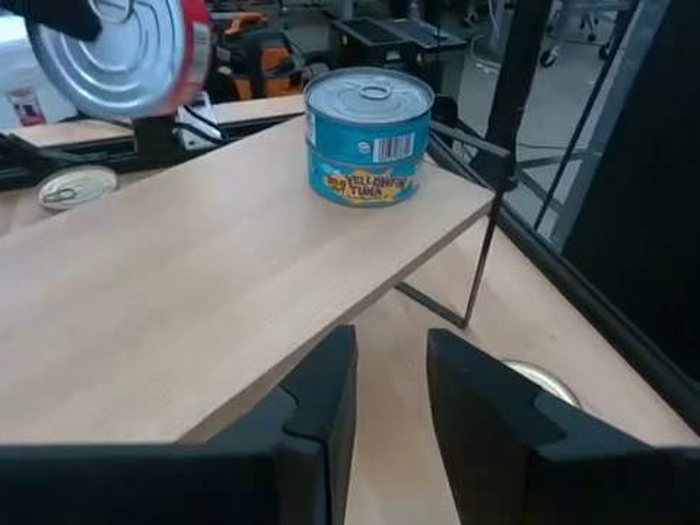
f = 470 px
Query: Quick check: how far is the spot at [471, 185] from the spot at [486, 219] in meters? Use a full sentence.
Result: distance from the spot at [471, 185] to the spot at [486, 219] is roughly 0.226 metres
Query: Quick check: how far is the spot at [76, 292] from the spot at [235, 271] in meters? Use a full sentence.
Result: distance from the spot at [76, 292] to the spot at [235, 271] is roughly 0.085 metres
Query: Quick check: how far is the spot at [352, 26] from the spot at [379, 165] in meters? Use a full sentence.
Result: distance from the spot at [352, 26] to the spot at [379, 165] is roughly 2.226 metres
Query: Tell me: the spot at [471, 185] or the spot at [29, 280], which is nearer the camera? Use a full sentence.
Result: When the spot at [471, 185] and the spot at [29, 280] are compared by distance to the camera, the closer is the spot at [29, 280].
Query: If you measured from the camera, would the spot at [352, 26] or the spot at [76, 292] be closer? Use a full sentence.
Result: Of the spot at [352, 26] and the spot at [76, 292], the one in front from the camera's view is the spot at [76, 292].
Query: Can you tell if the spot at [379, 165] is closer to the camera than the spot at [486, 219]? True or false?
Result: True
